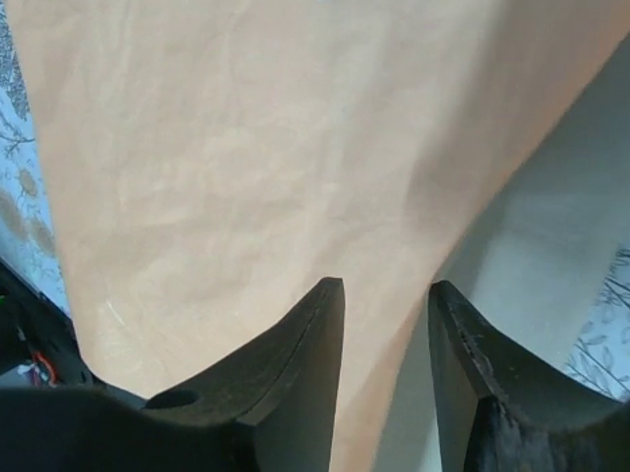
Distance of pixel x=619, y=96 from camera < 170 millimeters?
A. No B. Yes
B.
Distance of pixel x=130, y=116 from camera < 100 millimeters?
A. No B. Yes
A.
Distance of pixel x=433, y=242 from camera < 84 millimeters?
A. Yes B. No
B.
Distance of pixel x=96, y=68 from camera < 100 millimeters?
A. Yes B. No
B.
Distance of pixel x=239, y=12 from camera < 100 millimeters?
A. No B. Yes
A.
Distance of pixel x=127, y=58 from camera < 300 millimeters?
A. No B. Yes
B.
